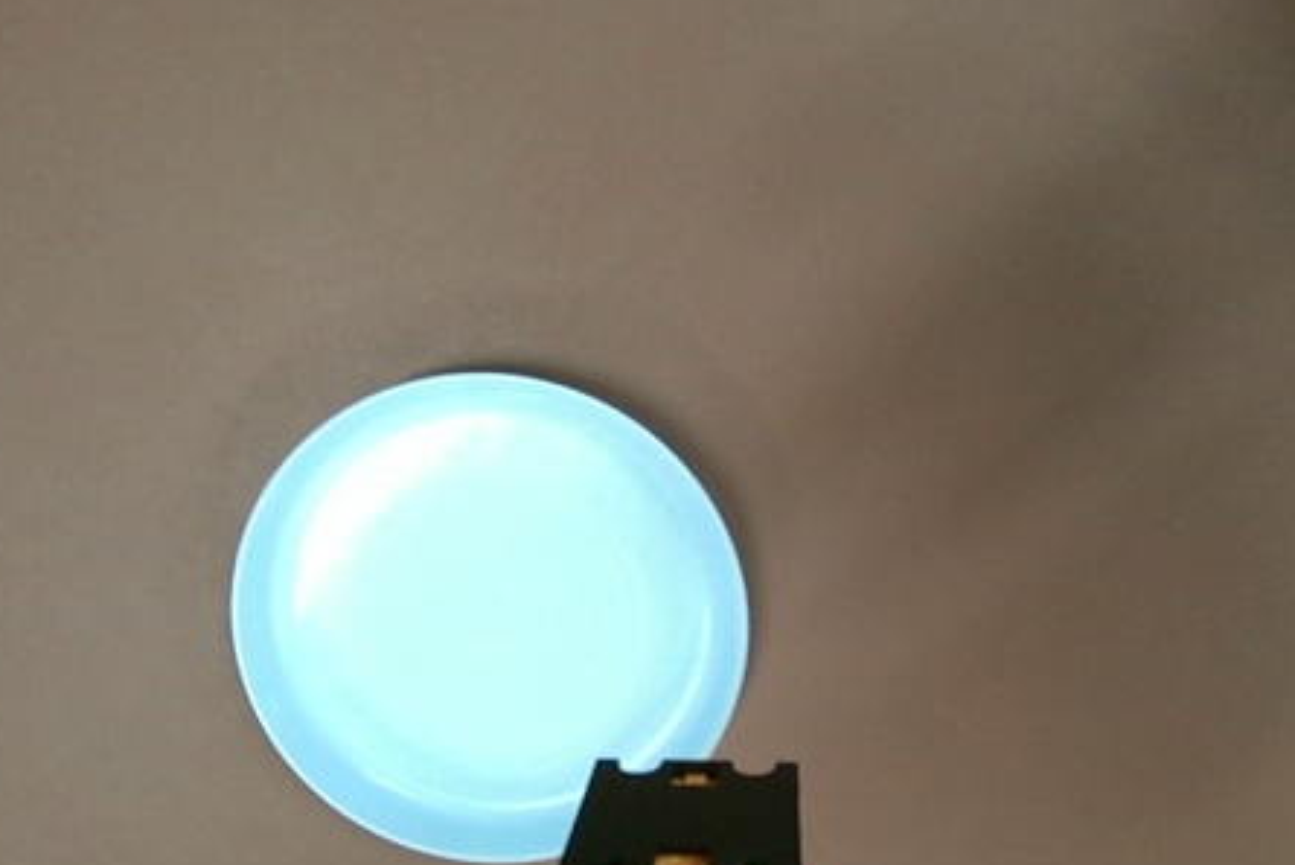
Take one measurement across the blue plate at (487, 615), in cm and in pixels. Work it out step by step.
Physical size ≈ 18.3 cm
Edges: (277, 747), (690, 474)
Apparent size = √((690 - 277)² + (747 - 474)²) = 495 px
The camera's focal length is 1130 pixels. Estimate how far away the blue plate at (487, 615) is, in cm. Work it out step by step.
Depth = focal length × physical size / apparent size = 1130 × 18.3 / 495 = 41.8 cm
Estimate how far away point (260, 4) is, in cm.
36.5
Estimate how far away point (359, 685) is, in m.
0.420
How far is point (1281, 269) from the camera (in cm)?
41.3
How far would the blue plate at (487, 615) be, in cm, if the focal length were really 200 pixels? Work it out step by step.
Depth = focal length × physical size / apparent size = 200 × 18.3 / 495 = 7.4 cm
